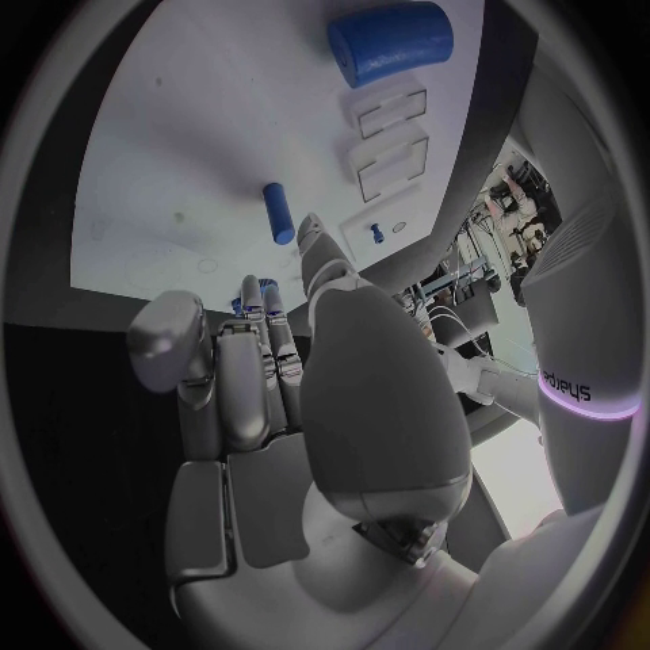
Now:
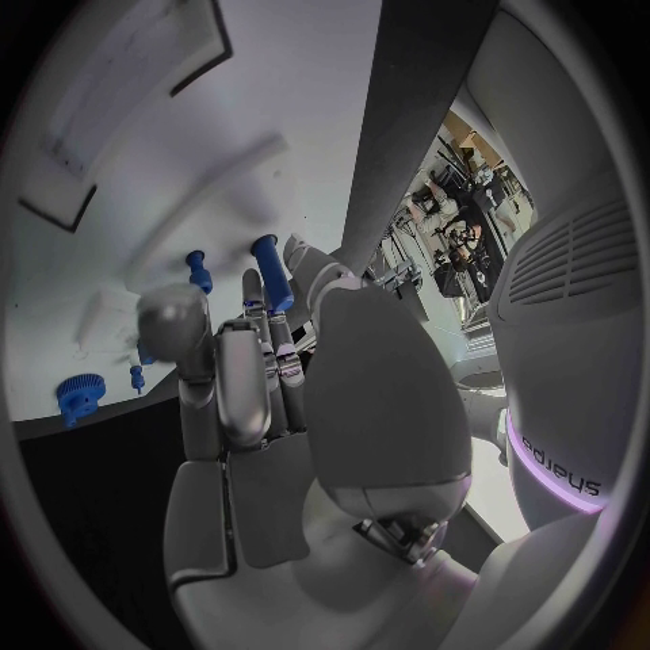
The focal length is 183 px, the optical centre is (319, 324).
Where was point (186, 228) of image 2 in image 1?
[378, 212]
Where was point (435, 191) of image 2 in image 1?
[513, 188]
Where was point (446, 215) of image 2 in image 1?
[524, 216]
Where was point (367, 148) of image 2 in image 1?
[451, 183]
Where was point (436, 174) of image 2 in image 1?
[514, 169]
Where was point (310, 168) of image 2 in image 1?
[426, 194]
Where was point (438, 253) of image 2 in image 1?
[514, 256]
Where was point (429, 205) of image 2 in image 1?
[508, 202]
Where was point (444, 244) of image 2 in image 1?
[522, 246]
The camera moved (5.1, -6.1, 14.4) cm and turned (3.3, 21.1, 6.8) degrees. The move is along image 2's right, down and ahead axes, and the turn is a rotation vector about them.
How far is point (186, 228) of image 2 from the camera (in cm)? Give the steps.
In image 1: (378, 212)
Lens distortion: too large to triangulate
Estimated depth ~ 7.7 cm
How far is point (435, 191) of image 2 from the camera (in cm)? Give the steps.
In image 1: (513, 188)
Lens distortion: too large to triangulate
Estimated depth ~ 202.0 cm
